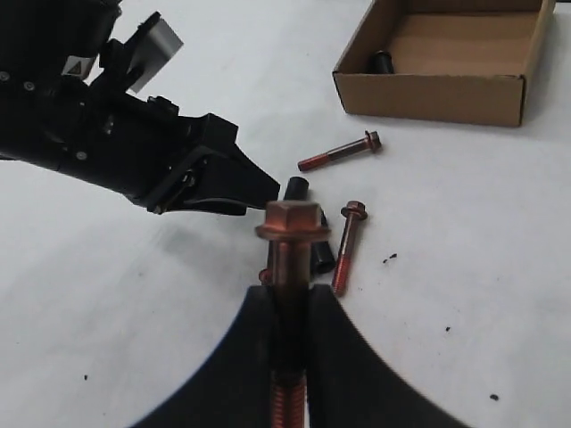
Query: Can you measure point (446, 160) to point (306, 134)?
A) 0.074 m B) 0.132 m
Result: B
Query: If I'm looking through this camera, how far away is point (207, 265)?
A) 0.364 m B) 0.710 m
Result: A
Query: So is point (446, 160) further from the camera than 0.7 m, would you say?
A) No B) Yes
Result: A
